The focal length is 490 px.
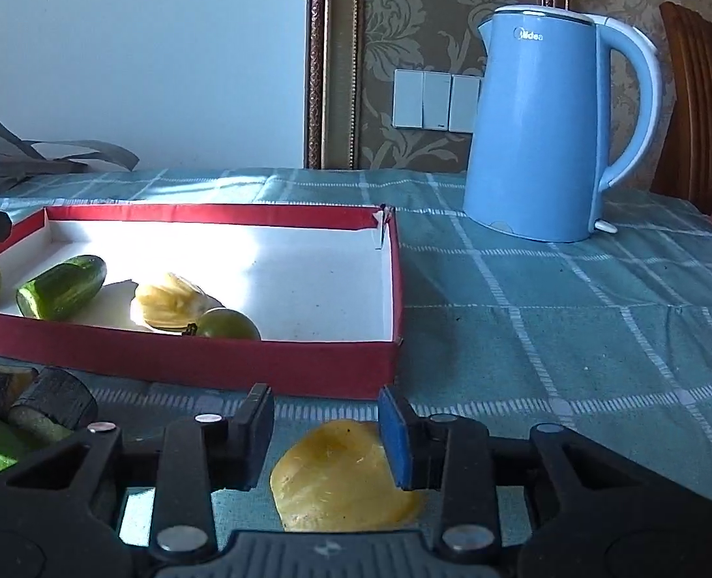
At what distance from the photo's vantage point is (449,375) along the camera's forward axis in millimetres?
258

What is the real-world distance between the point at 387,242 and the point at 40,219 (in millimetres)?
312

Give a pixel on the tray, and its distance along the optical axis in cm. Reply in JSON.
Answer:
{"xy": [162, 350], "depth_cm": 22.0}

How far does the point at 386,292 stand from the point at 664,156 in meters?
0.74

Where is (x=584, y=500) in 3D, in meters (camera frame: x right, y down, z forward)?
(0.035, 0.032, 0.063)

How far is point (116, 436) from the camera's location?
82mm

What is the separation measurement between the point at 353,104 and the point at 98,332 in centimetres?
57.4

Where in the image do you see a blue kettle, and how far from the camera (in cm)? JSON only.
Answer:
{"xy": [540, 126], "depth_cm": 43.0}

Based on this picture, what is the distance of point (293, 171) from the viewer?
65.7cm

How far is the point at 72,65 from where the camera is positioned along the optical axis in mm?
688

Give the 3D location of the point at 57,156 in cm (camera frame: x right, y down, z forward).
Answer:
(-43.8, -19.6, 60.3)

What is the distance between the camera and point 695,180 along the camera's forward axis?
0.68 metres

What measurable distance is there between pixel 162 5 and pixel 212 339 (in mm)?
699

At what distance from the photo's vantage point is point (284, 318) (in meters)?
0.30

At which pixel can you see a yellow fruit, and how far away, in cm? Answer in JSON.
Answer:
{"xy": [344, 487], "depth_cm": 12.1}

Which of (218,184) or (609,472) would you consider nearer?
(609,472)

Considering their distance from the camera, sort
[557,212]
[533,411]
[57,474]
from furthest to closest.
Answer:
[557,212], [533,411], [57,474]

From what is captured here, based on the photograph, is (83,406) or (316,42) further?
(316,42)

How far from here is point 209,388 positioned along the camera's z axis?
233 mm

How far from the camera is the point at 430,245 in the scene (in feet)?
1.41
